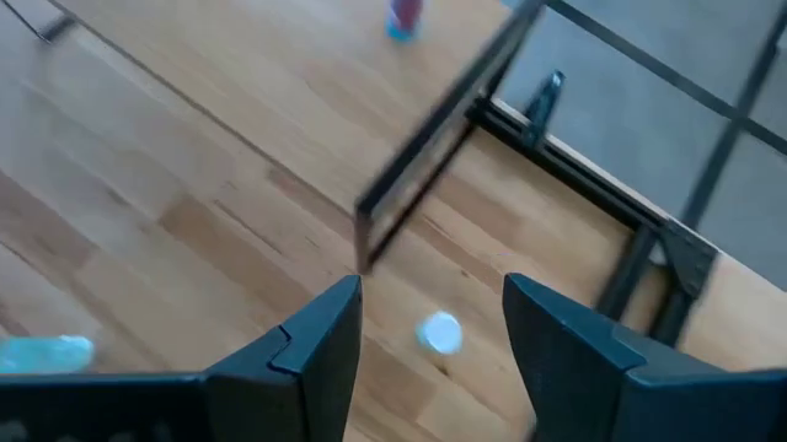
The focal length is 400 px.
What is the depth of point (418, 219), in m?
0.393
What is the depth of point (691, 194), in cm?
147.2
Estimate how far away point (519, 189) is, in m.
0.417
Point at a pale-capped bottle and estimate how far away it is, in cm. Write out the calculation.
Position in the image: (439, 332)
Endpoints: (427, 318), (456, 353)
Span in the image = sqrt((456 - 427)**2 + (353 - 318)**2) = 45 px
Actual span ~ 3.3 cm
Depth = focal length * actual span / span in the image = 400 * 3.3 / 45 = 29.3 cm
